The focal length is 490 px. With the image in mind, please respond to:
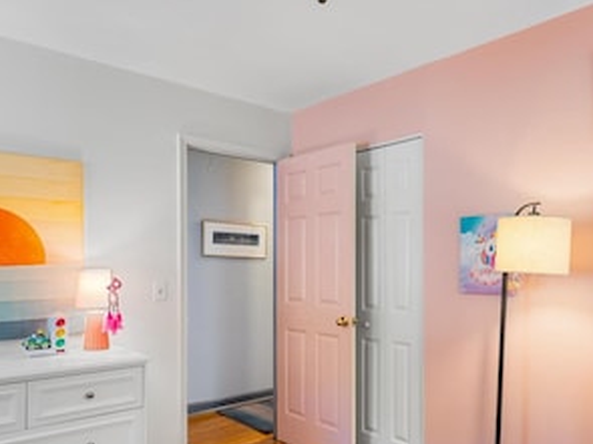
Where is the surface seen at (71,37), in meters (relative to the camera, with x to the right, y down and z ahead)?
(-1.14, -0.92, 2.65)

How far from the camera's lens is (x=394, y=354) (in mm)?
3021

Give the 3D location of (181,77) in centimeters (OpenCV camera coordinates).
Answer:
(-70, -86, 317)

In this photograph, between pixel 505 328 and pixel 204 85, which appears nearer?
pixel 505 328

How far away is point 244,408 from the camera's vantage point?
432 centimetres

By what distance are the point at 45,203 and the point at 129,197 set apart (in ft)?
1.54

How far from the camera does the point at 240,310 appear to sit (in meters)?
4.60

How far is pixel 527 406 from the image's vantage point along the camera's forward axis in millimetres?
2302

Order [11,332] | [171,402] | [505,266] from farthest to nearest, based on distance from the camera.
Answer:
[171,402] > [11,332] > [505,266]

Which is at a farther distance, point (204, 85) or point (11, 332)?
point (204, 85)

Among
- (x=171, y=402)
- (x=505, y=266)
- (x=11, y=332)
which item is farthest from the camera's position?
(x=171, y=402)

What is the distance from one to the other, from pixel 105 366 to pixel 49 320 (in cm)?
55

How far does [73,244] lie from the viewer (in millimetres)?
2723

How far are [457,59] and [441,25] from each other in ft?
1.12

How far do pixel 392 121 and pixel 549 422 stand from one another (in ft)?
6.17

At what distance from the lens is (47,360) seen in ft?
7.61

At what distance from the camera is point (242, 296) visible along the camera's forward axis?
15.1ft

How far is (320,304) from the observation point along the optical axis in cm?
327

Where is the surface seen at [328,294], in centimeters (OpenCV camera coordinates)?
(22, 50, 321)

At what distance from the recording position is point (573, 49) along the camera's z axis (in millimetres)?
2302

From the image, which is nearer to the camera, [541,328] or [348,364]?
[541,328]

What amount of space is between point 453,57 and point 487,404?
188 cm

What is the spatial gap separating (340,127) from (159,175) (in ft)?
4.08
